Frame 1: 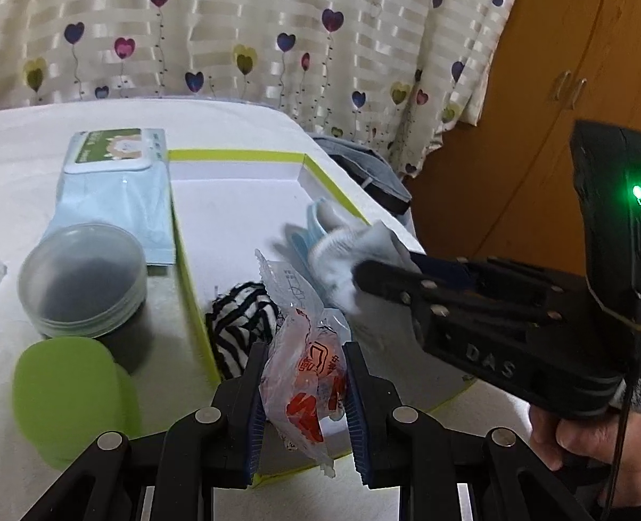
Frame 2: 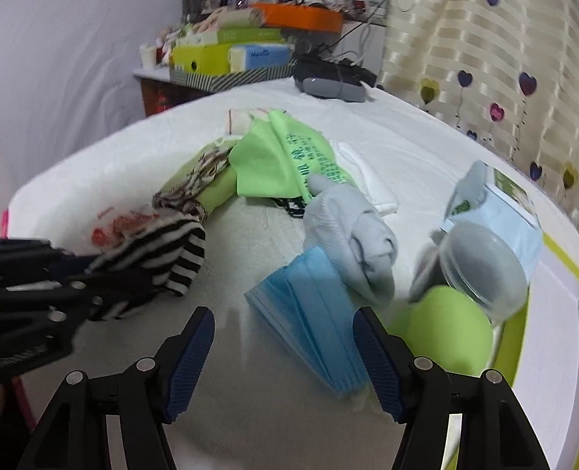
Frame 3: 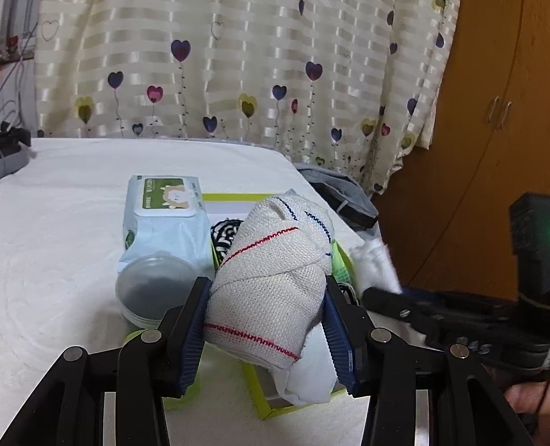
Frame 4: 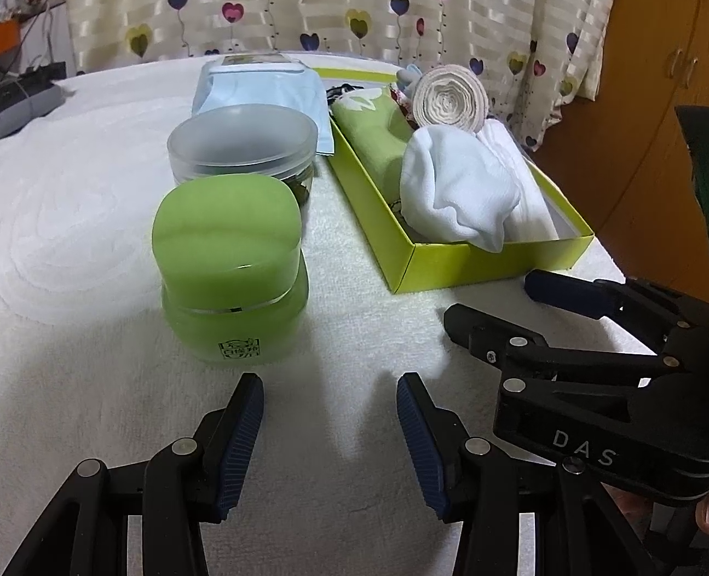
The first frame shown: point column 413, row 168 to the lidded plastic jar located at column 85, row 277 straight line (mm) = 1023
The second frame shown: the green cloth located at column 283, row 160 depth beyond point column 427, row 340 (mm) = 103
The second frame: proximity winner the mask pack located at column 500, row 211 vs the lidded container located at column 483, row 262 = lidded container
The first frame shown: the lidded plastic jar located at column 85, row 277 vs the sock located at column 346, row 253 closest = lidded plastic jar
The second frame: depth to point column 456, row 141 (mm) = 400
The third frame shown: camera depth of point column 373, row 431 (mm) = 45
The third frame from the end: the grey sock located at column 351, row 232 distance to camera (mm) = 153
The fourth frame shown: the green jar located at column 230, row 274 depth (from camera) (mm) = 87
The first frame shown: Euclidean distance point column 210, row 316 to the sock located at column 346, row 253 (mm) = 83
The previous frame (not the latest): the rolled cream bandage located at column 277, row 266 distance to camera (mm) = 103
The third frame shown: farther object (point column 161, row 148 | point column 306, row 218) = point column 161, row 148
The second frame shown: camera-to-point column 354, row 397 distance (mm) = 123
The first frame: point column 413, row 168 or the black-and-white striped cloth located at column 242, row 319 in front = black-and-white striped cloth located at column 242, row 319
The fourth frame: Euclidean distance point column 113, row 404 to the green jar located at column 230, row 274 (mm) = 81
